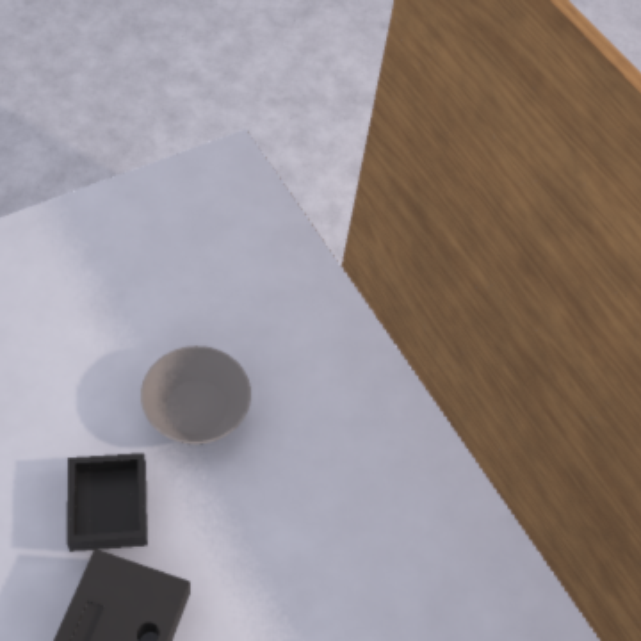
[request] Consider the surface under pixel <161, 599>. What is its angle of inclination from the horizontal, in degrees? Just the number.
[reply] 0
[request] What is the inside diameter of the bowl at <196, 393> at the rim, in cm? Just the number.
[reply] 12.5
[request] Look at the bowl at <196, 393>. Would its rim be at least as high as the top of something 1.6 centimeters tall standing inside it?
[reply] yes
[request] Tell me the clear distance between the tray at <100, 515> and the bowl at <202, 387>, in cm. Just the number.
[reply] 2.9
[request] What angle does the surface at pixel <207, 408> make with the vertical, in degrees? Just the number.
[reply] 90
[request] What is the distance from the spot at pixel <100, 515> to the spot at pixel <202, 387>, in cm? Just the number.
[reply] 20.0
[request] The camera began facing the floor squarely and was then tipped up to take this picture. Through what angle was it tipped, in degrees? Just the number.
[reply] 32
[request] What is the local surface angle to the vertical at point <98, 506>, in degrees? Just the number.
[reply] 90
